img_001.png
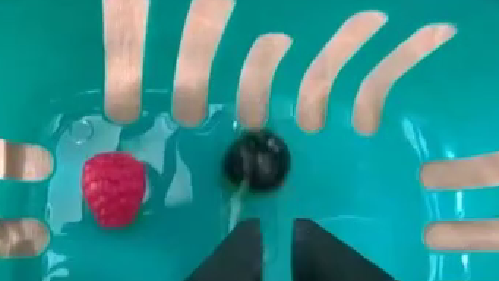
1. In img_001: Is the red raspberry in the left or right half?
left
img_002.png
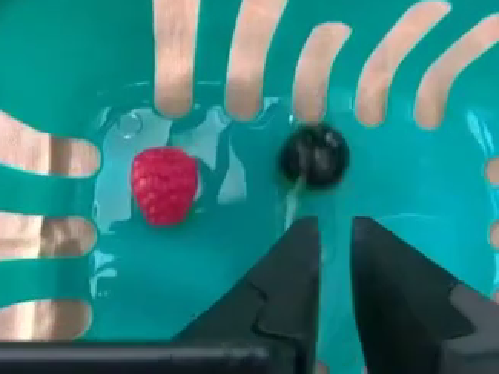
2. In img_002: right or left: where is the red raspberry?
left
